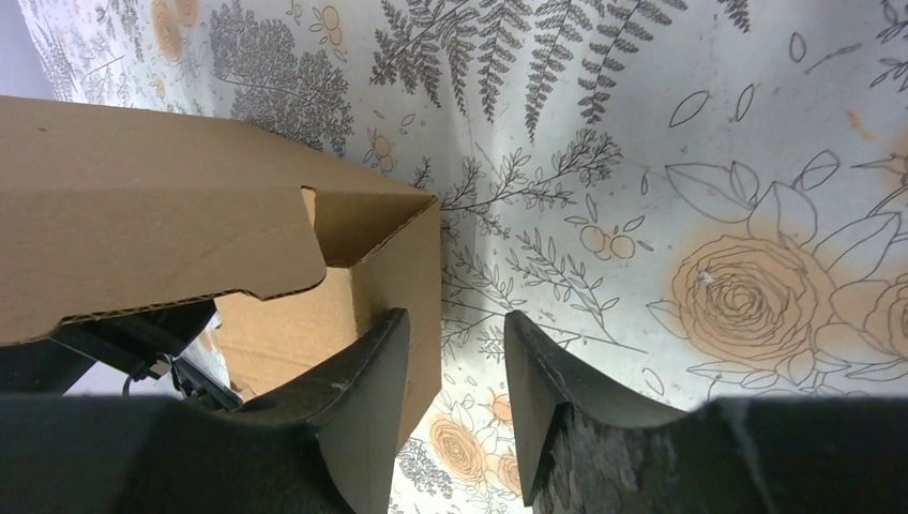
Turn this picture through a half turn: is the box @ (168, 209) then on the right or left of it? Return JSON.
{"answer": "right"}

Should a rope on the cloth @ (653, 144) be pulled leftwards to centre it in the frame? Return JSON.
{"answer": "yes"}

To slide the cloth @ (653, 144) away from the centre of the photo, which side of it should you push on, right or left? Return JSON.
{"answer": "left"}

